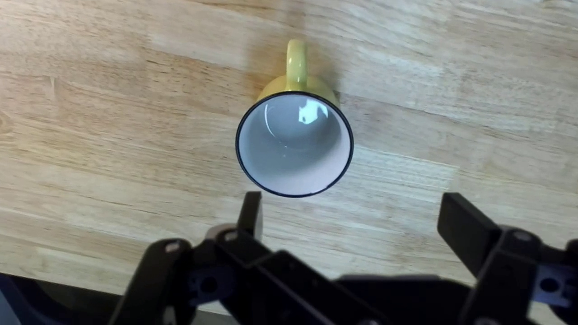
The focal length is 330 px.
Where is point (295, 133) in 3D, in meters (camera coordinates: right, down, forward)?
(0.004, -0.032, 0.348)

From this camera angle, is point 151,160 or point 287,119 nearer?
point 287,119

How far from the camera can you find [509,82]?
0.32 m

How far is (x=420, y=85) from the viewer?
0.33m

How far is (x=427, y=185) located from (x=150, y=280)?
13.63 inches

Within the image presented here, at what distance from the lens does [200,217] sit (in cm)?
41.9

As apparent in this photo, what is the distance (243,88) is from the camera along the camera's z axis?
335 millimetres

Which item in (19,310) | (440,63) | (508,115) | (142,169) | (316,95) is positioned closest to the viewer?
(316,95)

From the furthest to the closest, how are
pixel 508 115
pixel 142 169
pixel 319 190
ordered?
pixel 142 169
pixel 508 115
pixel 319 190

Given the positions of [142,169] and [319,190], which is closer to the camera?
[319,190]

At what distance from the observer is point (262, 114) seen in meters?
0.33

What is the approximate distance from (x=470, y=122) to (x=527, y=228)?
6.59 inches

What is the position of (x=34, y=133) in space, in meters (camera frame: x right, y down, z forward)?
(-0.289, -0.034, 0.373)

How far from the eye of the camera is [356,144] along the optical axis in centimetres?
35.9

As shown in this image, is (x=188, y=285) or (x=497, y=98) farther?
(x=497, y=98)

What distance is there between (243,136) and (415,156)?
0.20 m

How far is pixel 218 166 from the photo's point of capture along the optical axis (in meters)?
0.38

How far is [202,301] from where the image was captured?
114 millimetres

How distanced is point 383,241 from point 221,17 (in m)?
0.32

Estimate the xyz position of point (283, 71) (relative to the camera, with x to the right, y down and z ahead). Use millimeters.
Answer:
(-7, -91, 325)

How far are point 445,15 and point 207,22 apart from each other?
215 millimetres

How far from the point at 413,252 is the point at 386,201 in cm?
9.2

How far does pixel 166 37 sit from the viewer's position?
12.44 inches
